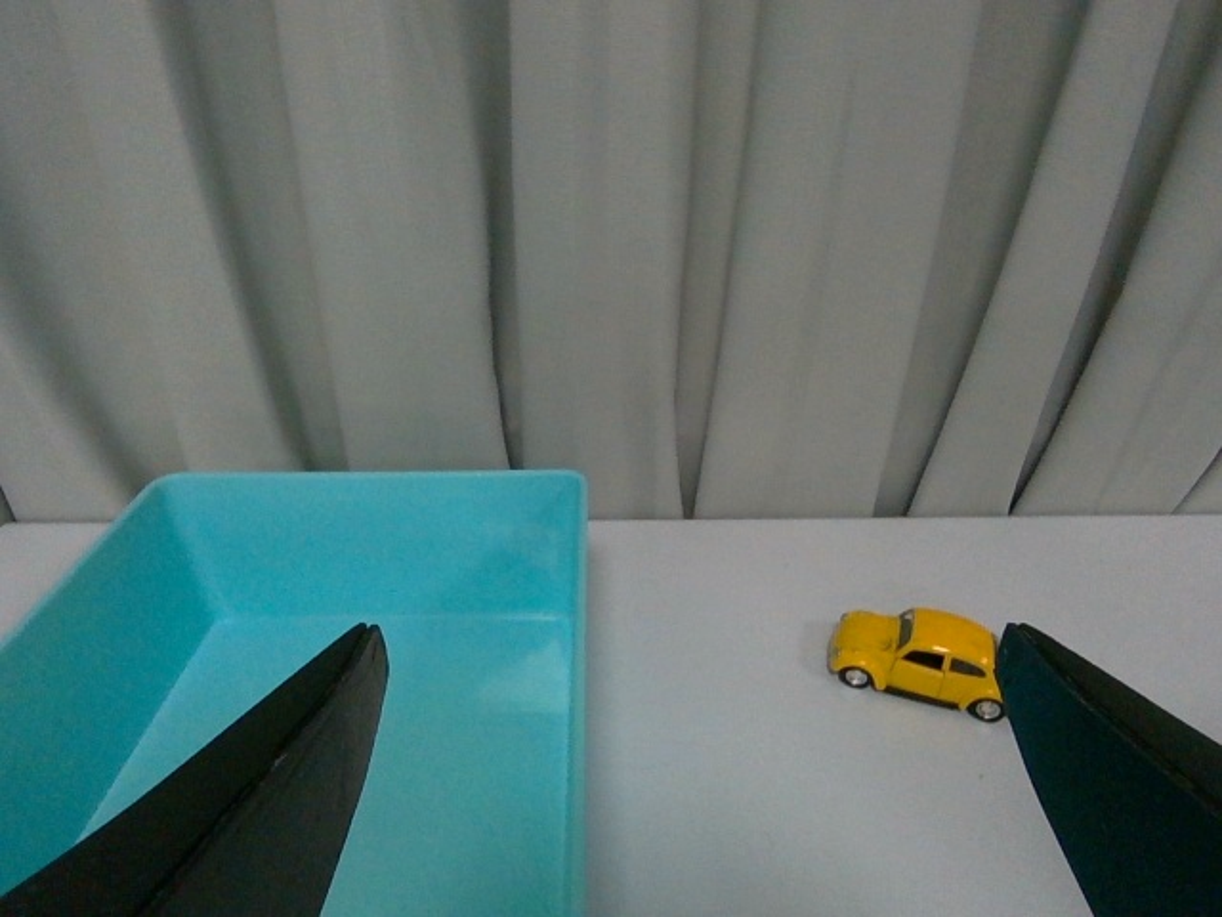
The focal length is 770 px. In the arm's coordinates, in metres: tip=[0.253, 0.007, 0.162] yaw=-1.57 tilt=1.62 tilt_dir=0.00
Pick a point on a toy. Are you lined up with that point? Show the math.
Toy: pixel (919, 661)
Spot straight below the gripper: below the image
Offset right in the image ~ 0.164 m
Offset up in the image ~ 0.235 m
Image right, in the arm's axes = (cos(yaw), sin(yaw)) = (cos(-1.57), sin(-1.57)) = (0.001, -1.000)
Image up, in the arm's axes = (-sin(yaw), cos(yaw)) = (1.000, 0.001)
Move = offset right * image right + offset up * image up = 0.164 * (0.001, -1.000) + 0.235 * (1.000, 0.001) = (0.235, -0.164) m
Goal = tip + move = (0.253, 0.007) + (0.235, -0.164) = (0.488, -0.157) m
Length of the move = sqrt(0.235**2 + (-0.164)**2) = 0.287 m
Lined up (within 0.02 m)? 0.287 >= 0.02, so no
